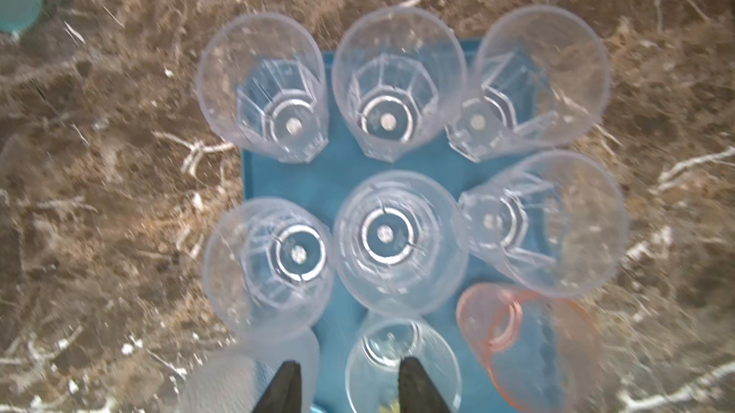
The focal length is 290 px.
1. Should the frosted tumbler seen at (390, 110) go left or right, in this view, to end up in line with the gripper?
left
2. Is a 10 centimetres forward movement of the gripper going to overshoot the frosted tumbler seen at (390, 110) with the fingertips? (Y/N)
N
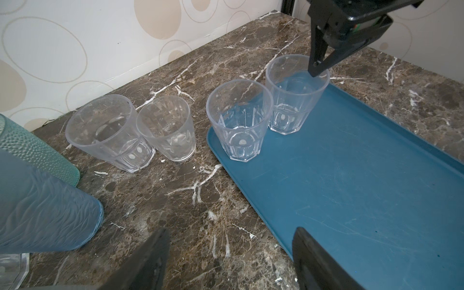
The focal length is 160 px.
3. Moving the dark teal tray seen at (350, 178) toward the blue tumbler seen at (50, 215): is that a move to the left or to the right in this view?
left
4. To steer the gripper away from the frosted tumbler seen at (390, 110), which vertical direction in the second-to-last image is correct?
down
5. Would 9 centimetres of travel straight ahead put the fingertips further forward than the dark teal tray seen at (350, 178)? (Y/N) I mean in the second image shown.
N
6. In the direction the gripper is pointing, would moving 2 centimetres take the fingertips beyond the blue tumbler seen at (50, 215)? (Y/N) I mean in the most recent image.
N
